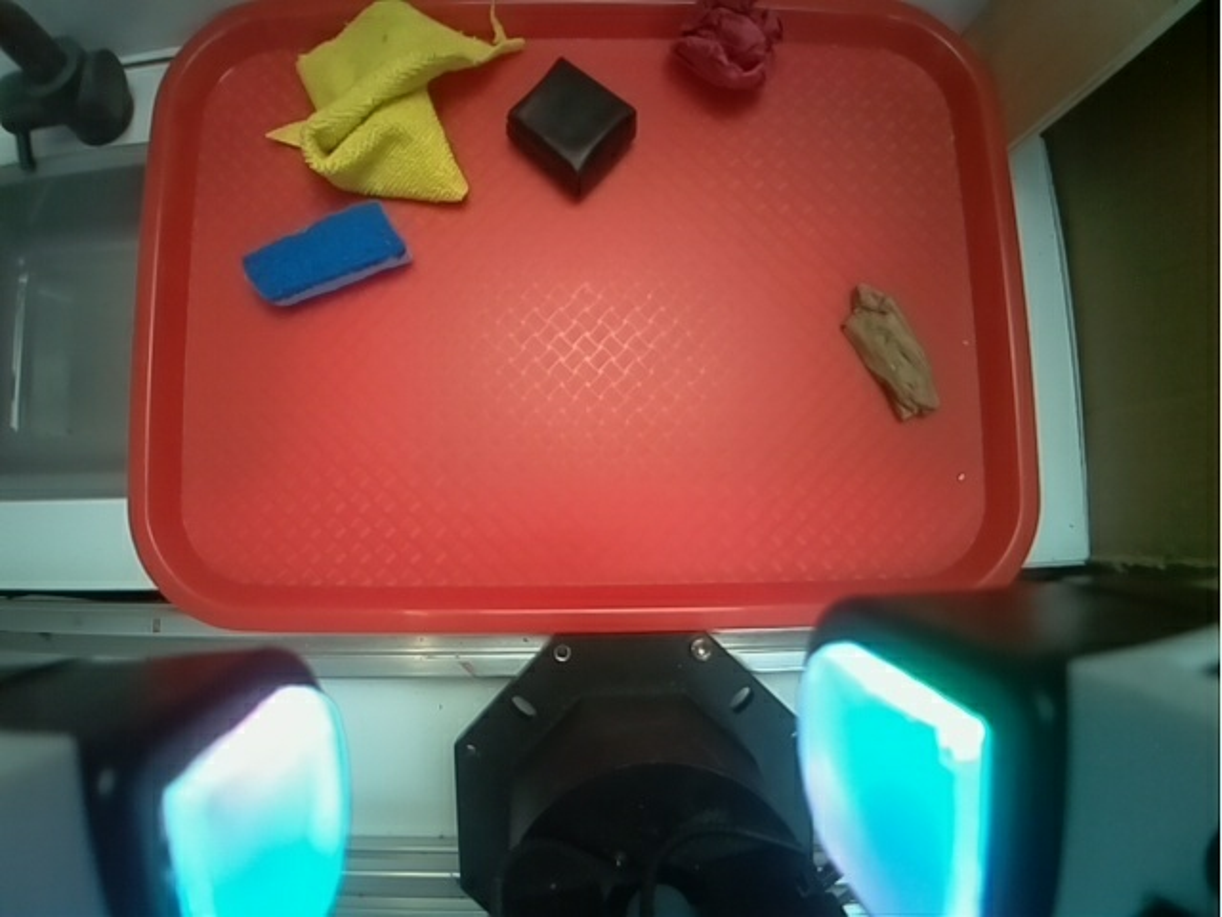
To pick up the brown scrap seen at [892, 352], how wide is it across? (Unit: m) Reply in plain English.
Width-wise, the brown scrap seen at [892, 352] comes in at 0.025 m.
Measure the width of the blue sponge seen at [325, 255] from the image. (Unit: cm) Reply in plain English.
The blue sponge seen at [325, 255] is approximately 3.0 cm in width.
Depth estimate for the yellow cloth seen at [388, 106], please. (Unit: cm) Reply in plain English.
The yellow cloth seen at [388, 106] sits 26.3 cm from the camera.
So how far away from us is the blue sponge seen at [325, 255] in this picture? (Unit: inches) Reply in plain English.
From the viewpoint of this photo, the blue sponge seen at [325, 255] is 10.7 in away.
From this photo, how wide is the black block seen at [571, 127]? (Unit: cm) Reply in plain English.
To fit around the black block seen at [571, 127], the fingers should spread 4.8 cm.
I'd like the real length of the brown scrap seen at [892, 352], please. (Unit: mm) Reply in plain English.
The longest measurement of the brown scrap seen at [892, 352] is around 65 mm.
